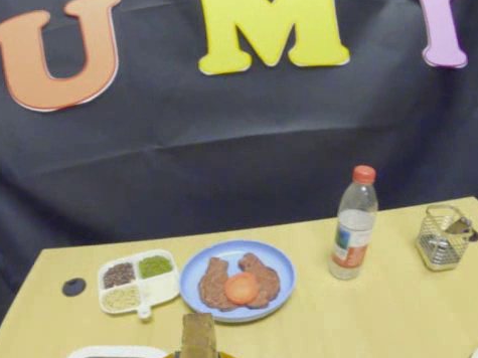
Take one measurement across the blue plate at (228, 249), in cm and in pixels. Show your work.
Real size ≈ 20.6 cm
Edges: (180, 281), (295, 281)
Size in the image = 295 - 180 = 115 px
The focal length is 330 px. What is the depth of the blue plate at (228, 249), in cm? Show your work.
Depth = focal length * real size / size in the image = 330 * 20.6 / 115 = 59.1 cm
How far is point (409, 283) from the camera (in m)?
0.512
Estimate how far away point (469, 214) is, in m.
0.649
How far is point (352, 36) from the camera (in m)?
0.604
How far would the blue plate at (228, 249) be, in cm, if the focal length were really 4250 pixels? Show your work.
Depth = focal length * real size / size in the image = 4250 * 20.6 / 115 = 761.3 cm
